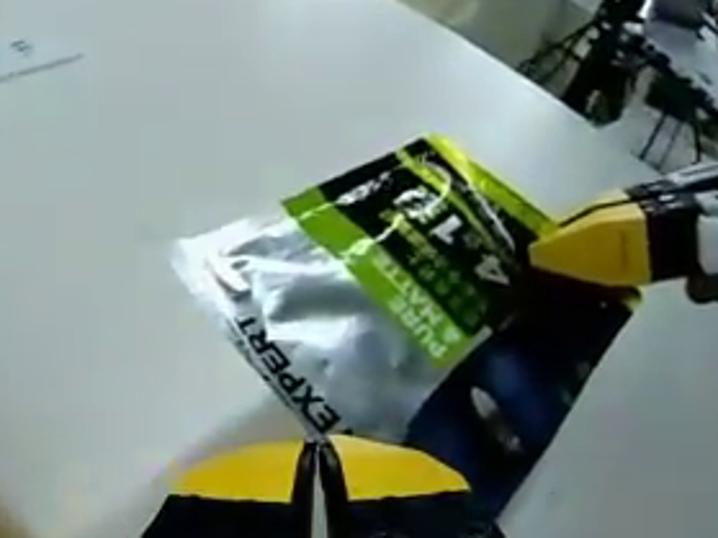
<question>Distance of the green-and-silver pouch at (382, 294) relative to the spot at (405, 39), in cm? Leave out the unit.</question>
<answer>46.8</answer>
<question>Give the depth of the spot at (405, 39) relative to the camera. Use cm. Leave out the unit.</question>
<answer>55.6</answer>
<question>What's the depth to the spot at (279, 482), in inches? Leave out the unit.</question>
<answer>3.6</answer>
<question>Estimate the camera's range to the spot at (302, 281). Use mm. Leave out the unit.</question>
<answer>156</answer>
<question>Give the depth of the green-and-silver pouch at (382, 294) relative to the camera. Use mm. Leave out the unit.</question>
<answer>166</answer>
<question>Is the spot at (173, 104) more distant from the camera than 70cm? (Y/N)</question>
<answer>N.</answer>
